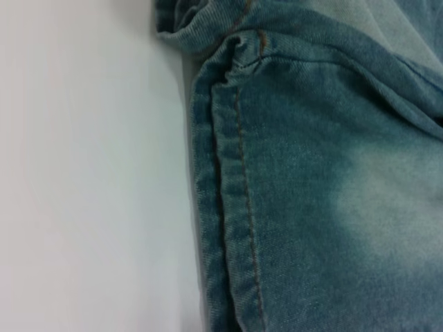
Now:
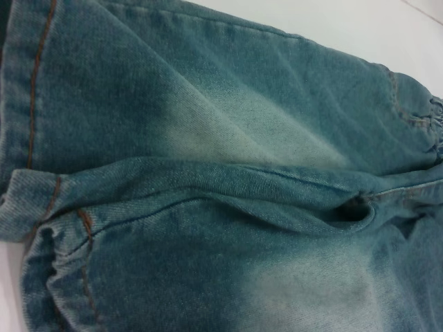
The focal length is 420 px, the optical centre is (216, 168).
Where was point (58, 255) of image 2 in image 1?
[235, 65]
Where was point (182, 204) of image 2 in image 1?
[327, 64]
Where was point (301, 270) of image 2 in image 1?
[399, 163]
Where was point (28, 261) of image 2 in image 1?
[207, 66]
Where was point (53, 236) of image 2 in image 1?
[237, 46]
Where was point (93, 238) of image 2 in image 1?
[262, 60]
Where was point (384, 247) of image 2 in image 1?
out of view
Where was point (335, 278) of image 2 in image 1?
[424, 181]
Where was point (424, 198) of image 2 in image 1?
out of view
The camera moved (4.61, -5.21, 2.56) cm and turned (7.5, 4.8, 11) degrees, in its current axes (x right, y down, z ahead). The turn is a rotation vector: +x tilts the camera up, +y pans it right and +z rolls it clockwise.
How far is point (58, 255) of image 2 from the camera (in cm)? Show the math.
In image 1: (235, 65)
Lens distortion: small
With the camera's turn undone = (235, 65) rotated by (-7.5, -4.8, -11) degrees = (186, 123)
Shift in y = 123 - 255 = -132 px
Pixels from centre = 123 - 168 = -45 px
Depth = (focal length * move down - pixels from centre * move ahead) / shift = (420 * (-5.21) - (-45) * 2.56) / (-132) = (-2188.2 - (-115.2)) / (-132) = -2073 / (-132) = 15.7 cm
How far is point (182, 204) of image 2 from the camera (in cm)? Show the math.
In image 1: (327, 64)
Lens distortion: small
With the camera's turn undone = (327, 64) rotated by (-7.5, -4.8, -11) degrees = (272, 107)
Shift in y = 107 - 204 = -97 px
Pixels from centre = 107 - 168 = -61 px
Depth = (focal length * move down - pixels from centre * move ahead) / shift = (420 * (-5.21) - (-61) * 2.56) / (-97) = (-2188.2 - (-156.16)) / (-97) = -2032.04 / (-97) = 20.9 cm
